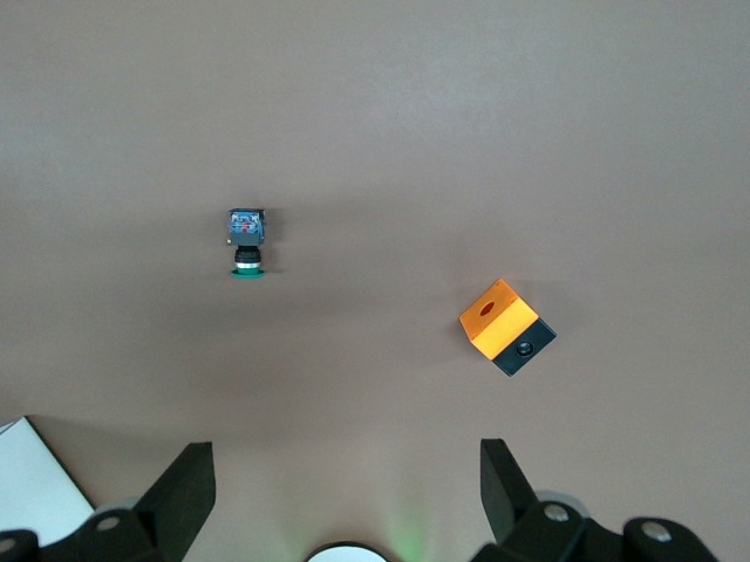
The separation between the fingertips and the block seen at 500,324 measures 0.355 m.
